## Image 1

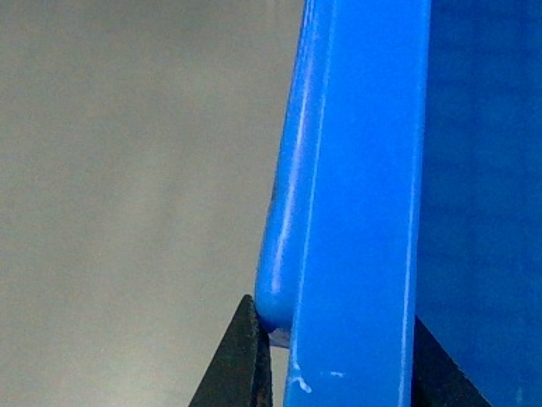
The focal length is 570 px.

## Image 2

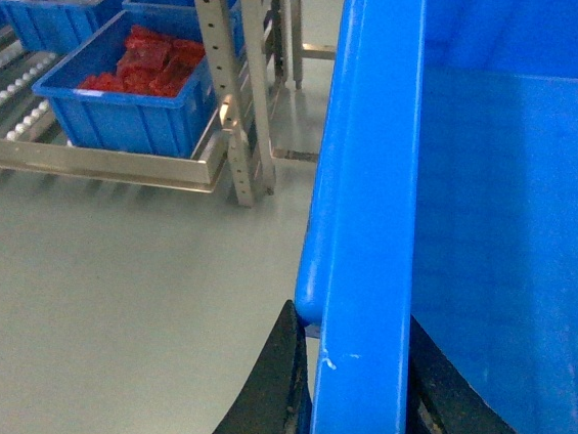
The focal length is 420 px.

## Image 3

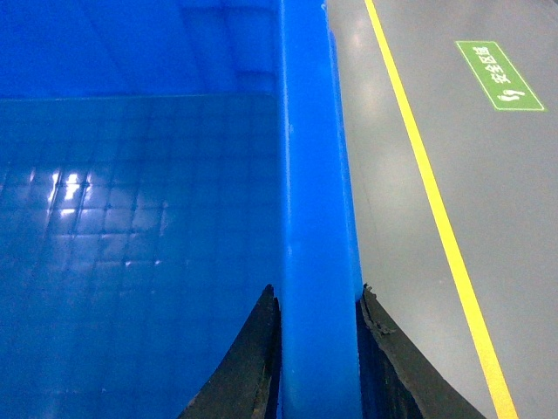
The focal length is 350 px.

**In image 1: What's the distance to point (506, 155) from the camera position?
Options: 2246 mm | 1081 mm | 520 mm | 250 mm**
250 mm

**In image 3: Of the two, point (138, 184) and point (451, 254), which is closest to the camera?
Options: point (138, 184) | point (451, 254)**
point (138, 184)

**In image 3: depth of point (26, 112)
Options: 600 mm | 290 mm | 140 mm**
290 mm

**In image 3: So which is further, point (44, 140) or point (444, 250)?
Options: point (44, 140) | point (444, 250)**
point (444, 250)

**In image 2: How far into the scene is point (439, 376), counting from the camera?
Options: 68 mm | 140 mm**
68 mm

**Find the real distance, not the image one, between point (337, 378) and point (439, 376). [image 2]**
18 mm

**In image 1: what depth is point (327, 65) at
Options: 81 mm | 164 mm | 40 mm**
81 mm

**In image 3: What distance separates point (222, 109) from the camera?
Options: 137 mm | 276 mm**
276 mm

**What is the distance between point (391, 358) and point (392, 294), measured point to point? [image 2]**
10 mm

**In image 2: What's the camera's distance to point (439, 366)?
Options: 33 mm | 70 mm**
70 mm

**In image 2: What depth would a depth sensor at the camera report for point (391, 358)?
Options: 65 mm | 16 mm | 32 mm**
65 mm

